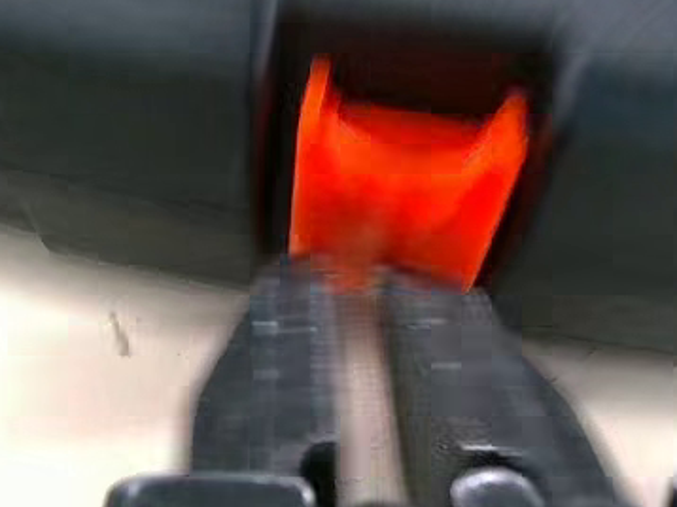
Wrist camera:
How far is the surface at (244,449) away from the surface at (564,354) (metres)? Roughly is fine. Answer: approx. 0.08m
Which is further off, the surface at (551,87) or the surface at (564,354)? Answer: the surface at (564,354)
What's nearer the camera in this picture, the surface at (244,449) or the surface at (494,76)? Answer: the surface at (244,449)
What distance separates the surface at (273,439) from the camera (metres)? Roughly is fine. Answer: approx. 0.07m
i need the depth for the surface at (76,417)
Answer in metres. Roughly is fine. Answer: approx. 0.12m
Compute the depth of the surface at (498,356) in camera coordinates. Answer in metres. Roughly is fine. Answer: approx. 0.08m
